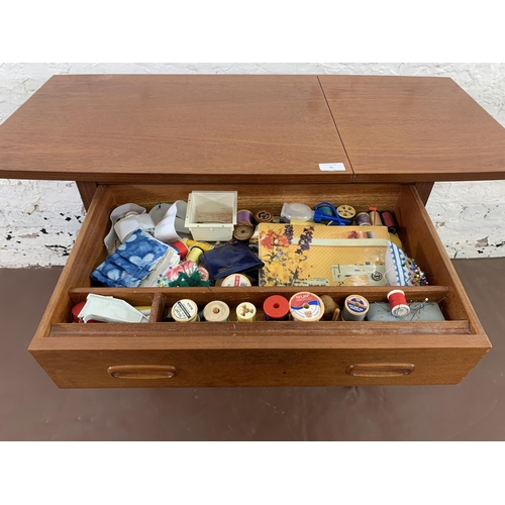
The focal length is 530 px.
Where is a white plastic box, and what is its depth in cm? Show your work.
Location: (211, 214)
Endpoints: (194, 238), (230, 191)
Size in pixels = √((230 − 194)² + (238 − 191)²) = 59 px
Real size ≈ 9.0 cm
Depth = focal length × real size / size in pixels = 530 × 9.0 / 59 = 80.8 cm
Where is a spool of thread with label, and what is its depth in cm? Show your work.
Location: (306, 307)
Endpoints: (289, 302), (323, 311)
Size in pixels = √((323 − 289)² + (311 − 302)²) = 35 px
Real size ≈ 4.2 cm
Depth = focal length × real size / size in pixels = 530 × 4.2 / 35 = 63.6 cm
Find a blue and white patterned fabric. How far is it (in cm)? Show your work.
Location: (130, 262)
Endpoints: (100, 283), (160, 241)
Size in pixels = √((160 − 100)² + (283 − 241)²) = 73 px
Real size ≈ 10.1 cm
Depth = focal length × real size / size in pixels = 530 × 10.1 / 73 = 73.3 cm
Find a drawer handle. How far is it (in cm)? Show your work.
Location: (141, 372)
Endpoints: (107, 371), (176, 371)
Size in pixels = 176 − 107 = 69 px
Real size ≈ 7.8 cm
Depth = focal length × real size / size in pixels = 530 × 7.8 / 69 = 59.9 cm
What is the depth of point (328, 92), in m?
0.799
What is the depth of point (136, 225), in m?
0.764
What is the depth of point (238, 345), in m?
0.573
